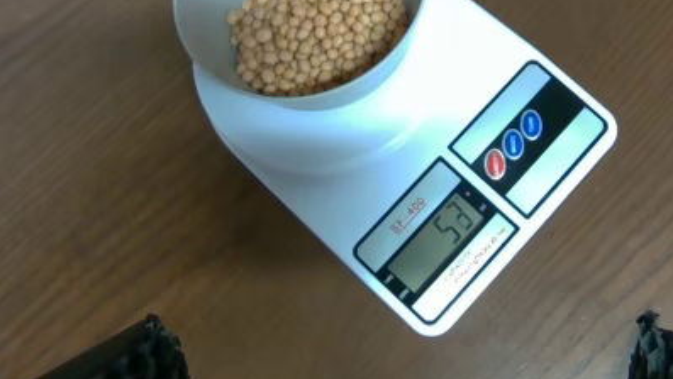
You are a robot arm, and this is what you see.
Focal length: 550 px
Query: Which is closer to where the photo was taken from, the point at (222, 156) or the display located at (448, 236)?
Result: the display located at (448, 236)
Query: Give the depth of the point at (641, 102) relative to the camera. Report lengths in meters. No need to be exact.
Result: about 0.28 m
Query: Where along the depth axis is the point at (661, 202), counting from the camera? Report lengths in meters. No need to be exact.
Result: about 0.27 m
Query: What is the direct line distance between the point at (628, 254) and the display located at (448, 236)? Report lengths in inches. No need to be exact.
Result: about 4 in
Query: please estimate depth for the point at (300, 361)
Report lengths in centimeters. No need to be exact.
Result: about 30 cm
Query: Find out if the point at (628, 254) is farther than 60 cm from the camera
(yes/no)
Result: no
